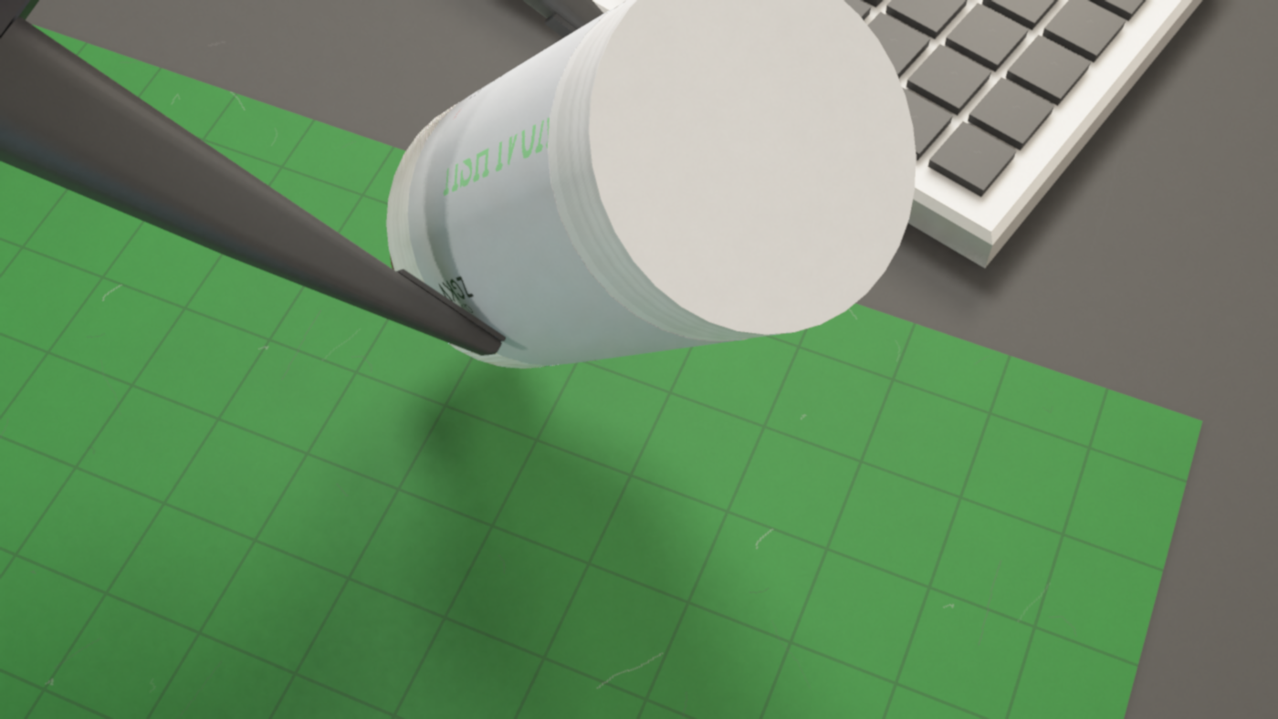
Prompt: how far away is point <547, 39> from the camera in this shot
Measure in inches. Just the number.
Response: 17.1

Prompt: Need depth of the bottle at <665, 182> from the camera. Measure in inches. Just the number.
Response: 8.9

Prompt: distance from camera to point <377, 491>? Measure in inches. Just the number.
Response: 14.1

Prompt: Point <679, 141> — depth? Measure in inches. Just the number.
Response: 9.0

